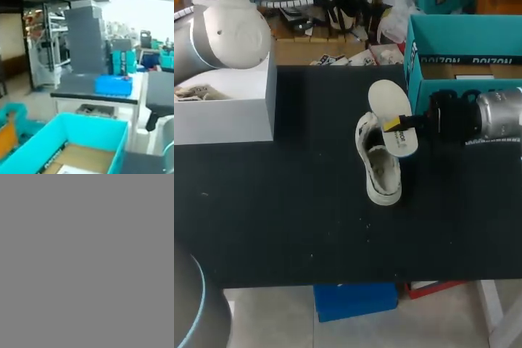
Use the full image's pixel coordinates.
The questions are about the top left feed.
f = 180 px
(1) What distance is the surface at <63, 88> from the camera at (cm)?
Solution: I'd say 157 cm.
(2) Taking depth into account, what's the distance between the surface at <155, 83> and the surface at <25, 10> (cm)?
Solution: Close to 350 cm.
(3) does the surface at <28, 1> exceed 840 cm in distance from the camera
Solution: no
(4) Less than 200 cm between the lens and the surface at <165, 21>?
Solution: no
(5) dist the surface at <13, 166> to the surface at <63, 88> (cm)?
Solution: About 115 cm, straight-line.
